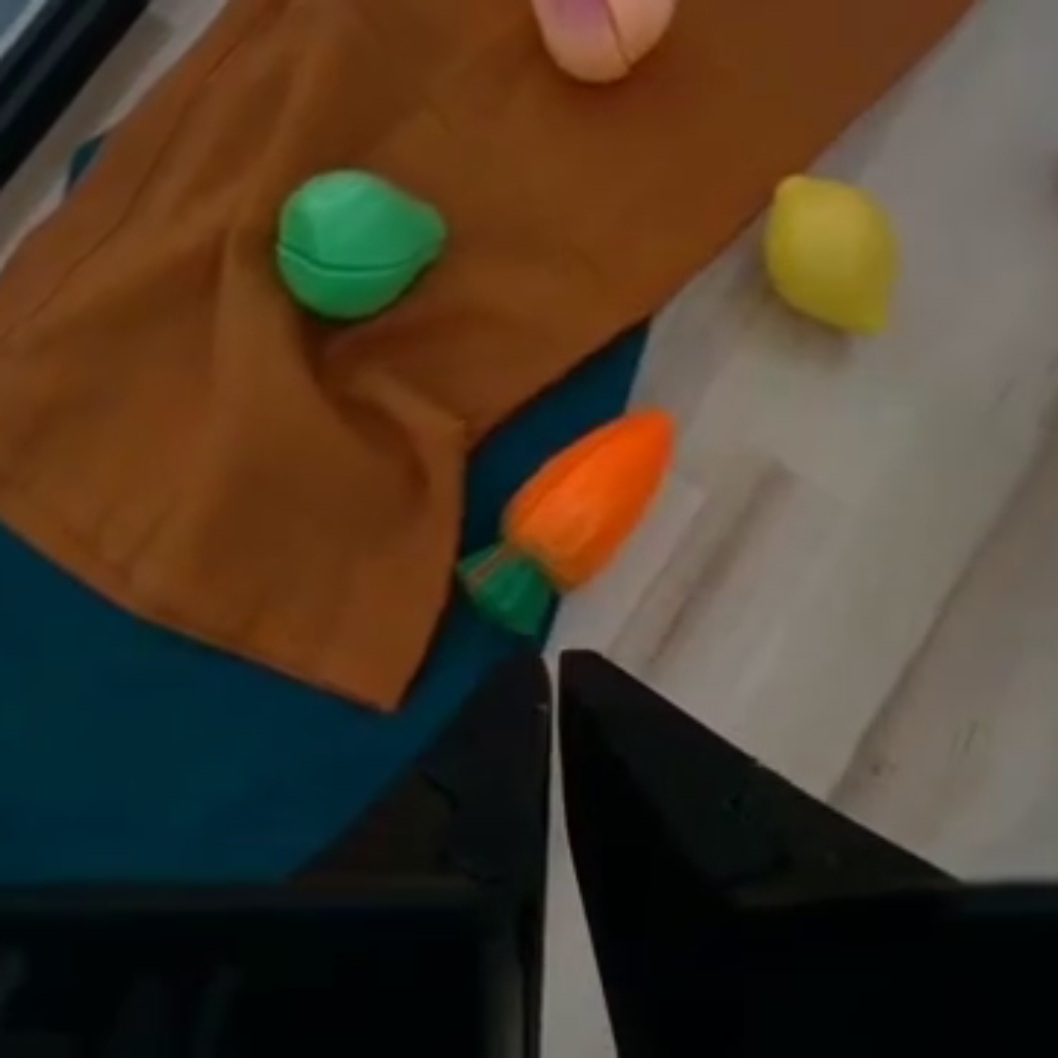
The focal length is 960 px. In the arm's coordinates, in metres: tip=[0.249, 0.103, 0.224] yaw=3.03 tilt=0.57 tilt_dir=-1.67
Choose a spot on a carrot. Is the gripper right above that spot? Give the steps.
Carrot: at (571, 512)
Where the gripper would land: (505, 740)
Offset right in the picture ≈ 0.021 m
Offset up in the picture ≈ 0.073 m
Picture right, in the arm's axes = (cos(yaw), sin(yaw)) = (cos(3.03), sin(3.03)) = (-0.994, 0.111)
Picture up, in the arm's axes = (-sin(yaw), cos(yaw)) = (-0.111, -0.994)
Move = offset right · picture right + offset up · picture up = 0.021 · (-0.994, 0.111) + 0.073 · (-0.111, -0.994) = (-0.029, -0.070) m
Goal = tip + move = (0.249, 0.103) + (-0.029, -0.070) = (0.220, 0.033) m
Distance to move = √((-0.029)² + (-0.070)²) = 0.076 m
Lined up (within 0.02 m)? 0.076 ≥ 0.02, so no
